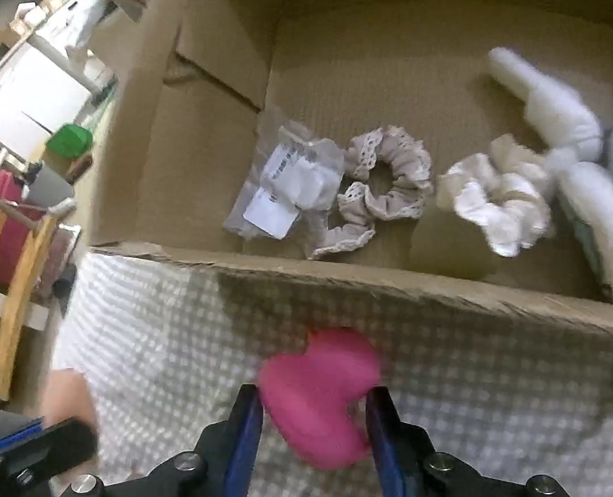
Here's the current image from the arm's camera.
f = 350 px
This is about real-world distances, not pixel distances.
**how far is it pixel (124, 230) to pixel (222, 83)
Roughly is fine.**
101 millimetres

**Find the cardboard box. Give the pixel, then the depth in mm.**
(432, 287), 70 millimetres

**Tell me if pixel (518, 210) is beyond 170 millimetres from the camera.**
No

